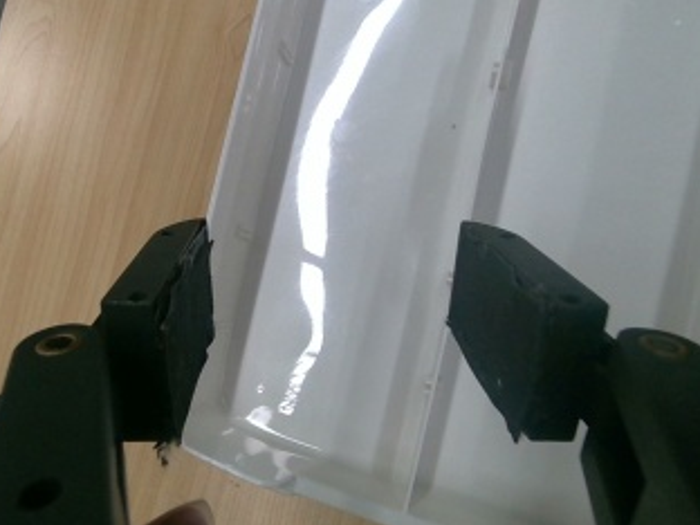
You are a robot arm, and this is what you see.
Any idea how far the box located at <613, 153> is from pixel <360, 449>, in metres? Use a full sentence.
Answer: Measured point to point, the box located at <613, 153> and pixel <360, 449> are 0.132 m apart.
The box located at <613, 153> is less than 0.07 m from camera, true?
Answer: no
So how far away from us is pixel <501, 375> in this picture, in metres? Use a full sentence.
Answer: Measured from the camera, pixel <501, 375> is 0.090 m away.
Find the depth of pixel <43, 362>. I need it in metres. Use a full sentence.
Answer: The distance from the camera to pixel <43, 362> is 0.065 m.
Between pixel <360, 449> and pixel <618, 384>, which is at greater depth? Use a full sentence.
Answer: Of pixel <360, 449> and pixel <618, 384>, the one with the larger depth is pixel <360, 449>.
